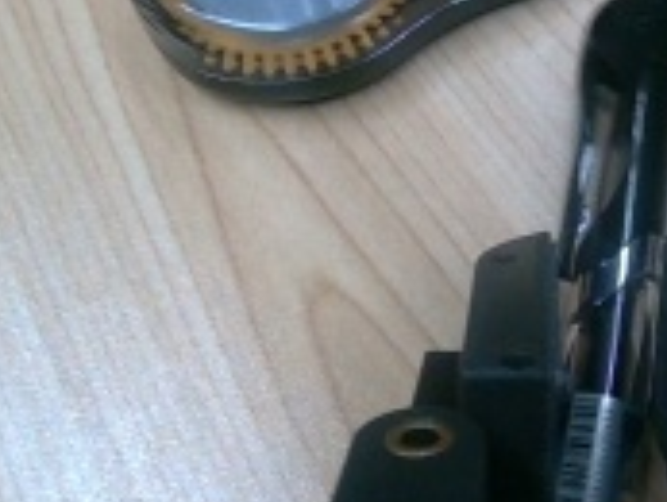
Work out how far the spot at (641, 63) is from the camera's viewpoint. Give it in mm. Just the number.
110
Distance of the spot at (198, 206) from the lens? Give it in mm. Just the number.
130
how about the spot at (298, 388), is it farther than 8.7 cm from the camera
yes
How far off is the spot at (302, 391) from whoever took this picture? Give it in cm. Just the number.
11.4
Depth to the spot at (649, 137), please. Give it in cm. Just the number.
10.1
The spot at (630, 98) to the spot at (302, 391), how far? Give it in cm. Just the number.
5.9
